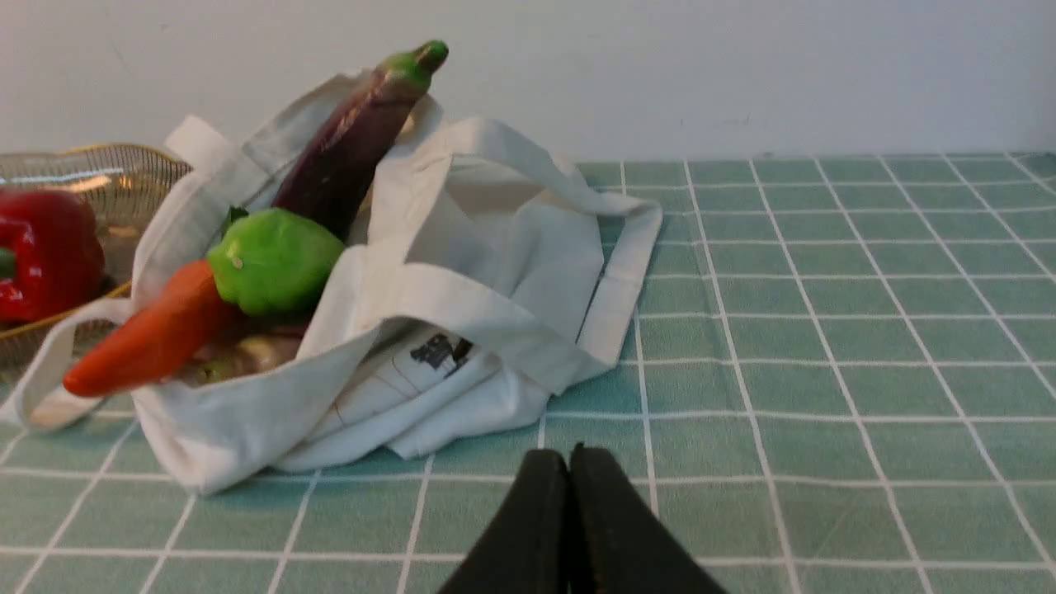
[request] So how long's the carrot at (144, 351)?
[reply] 7.0 centimeters.
